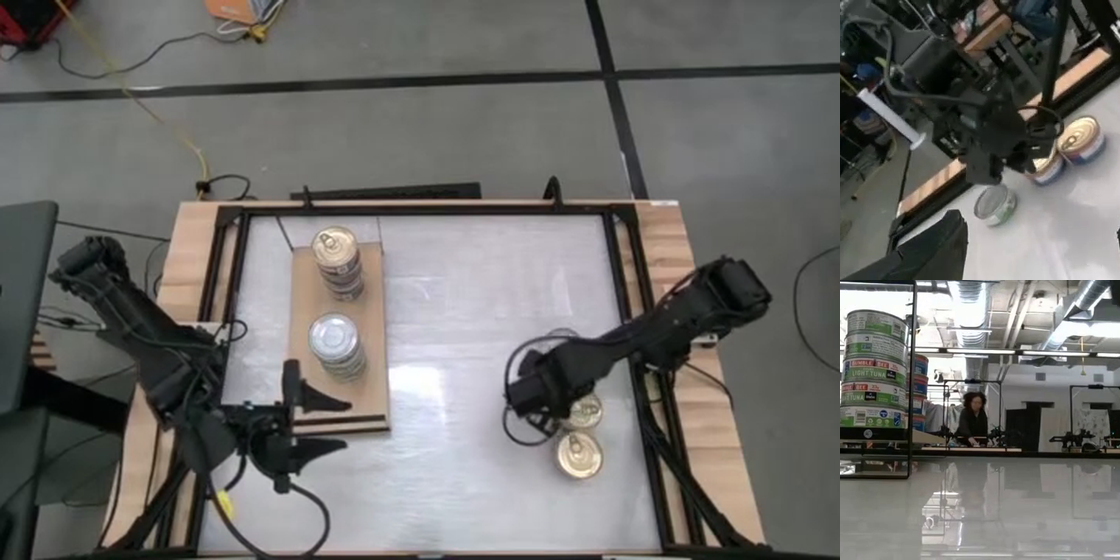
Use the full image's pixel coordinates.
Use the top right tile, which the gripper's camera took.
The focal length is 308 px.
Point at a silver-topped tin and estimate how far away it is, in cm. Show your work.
Location: (992, 203)
Endpoints: (983, 221), (1008, 188)
Size in pixels = √((1008 - 983)² + (221 - 188)²) = 41 px
True size ≈ 8.1 cm
Depth = focal length × true size / size in pixels = 308 × 8.1 / 41 = 60.8 cm
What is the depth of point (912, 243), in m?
0.078
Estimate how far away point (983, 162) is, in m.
0.437
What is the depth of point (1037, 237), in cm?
52.4
